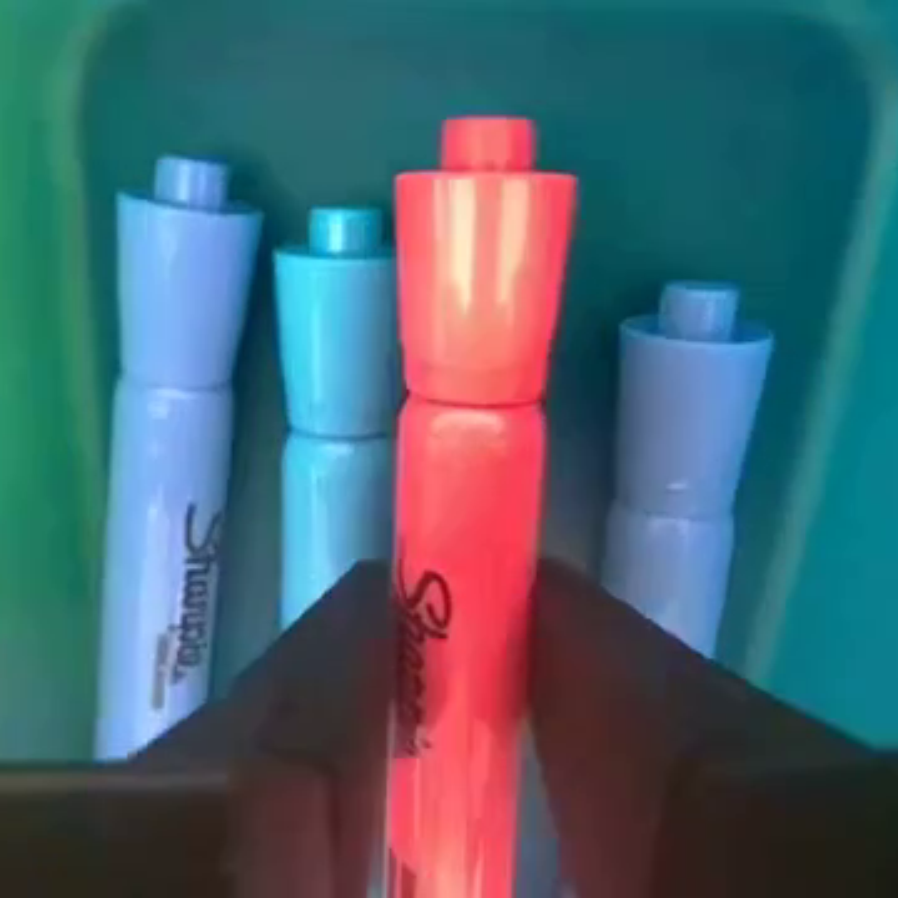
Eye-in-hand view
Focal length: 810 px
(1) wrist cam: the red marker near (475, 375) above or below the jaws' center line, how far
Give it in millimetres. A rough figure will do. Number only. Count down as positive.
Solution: -33
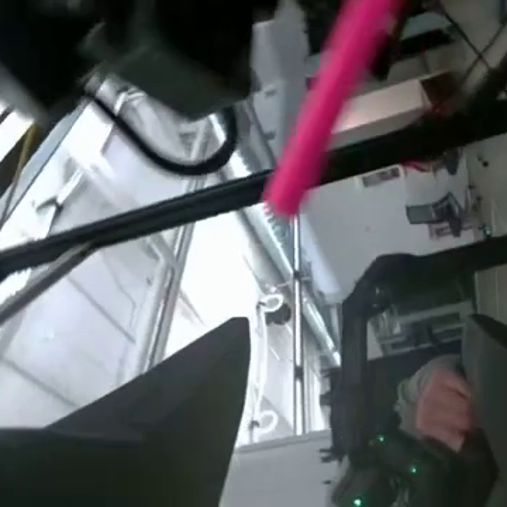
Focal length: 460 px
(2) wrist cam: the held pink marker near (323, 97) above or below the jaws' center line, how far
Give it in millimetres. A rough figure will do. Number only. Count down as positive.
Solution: -53
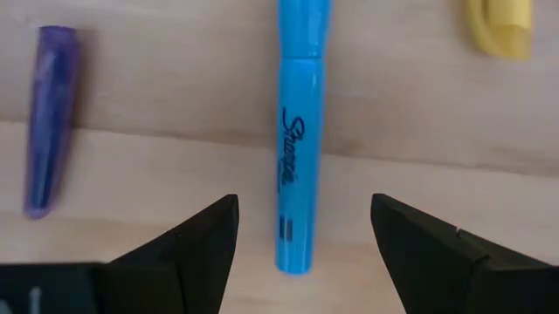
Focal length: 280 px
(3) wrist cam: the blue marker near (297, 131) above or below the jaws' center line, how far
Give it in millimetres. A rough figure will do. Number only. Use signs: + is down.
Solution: -30
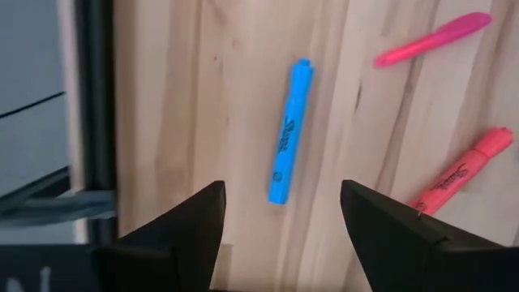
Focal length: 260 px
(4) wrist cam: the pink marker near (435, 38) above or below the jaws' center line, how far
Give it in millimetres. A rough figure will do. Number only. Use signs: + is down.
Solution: -67
